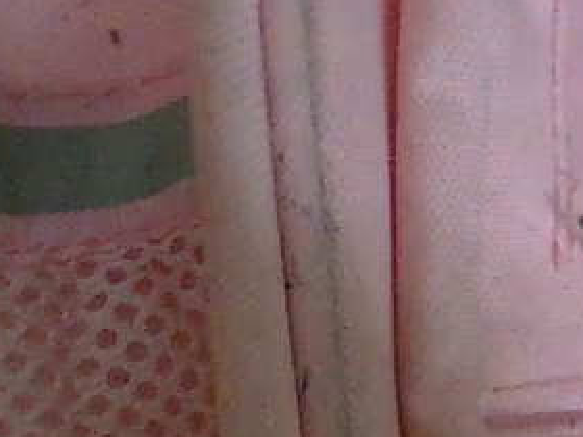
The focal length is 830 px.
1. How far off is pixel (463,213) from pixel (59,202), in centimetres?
Looks like 4.7 centimetres.
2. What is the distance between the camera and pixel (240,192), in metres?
0.083 metres or so.
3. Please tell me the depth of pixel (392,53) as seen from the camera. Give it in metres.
I'd estimate 0.096 metres.
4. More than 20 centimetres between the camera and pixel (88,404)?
No.
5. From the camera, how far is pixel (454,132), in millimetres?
98 millimetres from the camera.
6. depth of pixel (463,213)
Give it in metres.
About 0.097 metres from the camera.
